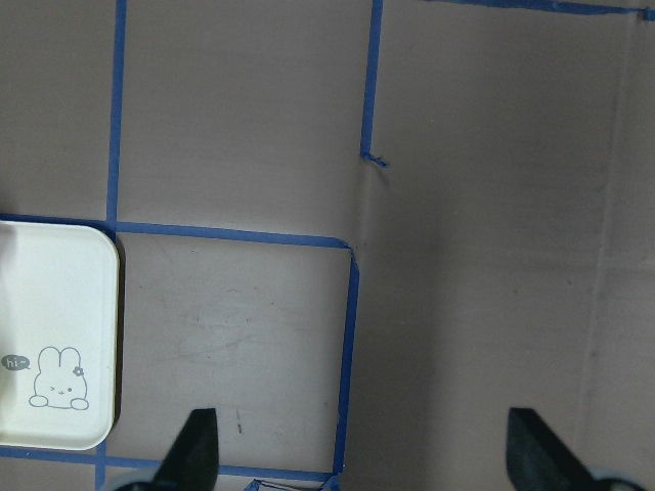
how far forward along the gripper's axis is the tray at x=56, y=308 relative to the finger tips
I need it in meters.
0.302 m.
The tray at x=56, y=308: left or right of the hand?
Left.
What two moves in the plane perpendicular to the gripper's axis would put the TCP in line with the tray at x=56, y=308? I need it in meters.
Left by 0.284 m / down by 0.037 m.
